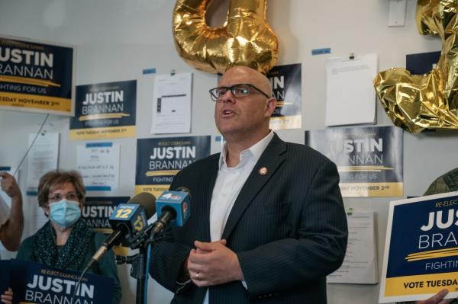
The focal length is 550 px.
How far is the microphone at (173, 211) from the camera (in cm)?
141.8
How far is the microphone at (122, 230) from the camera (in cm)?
141.4
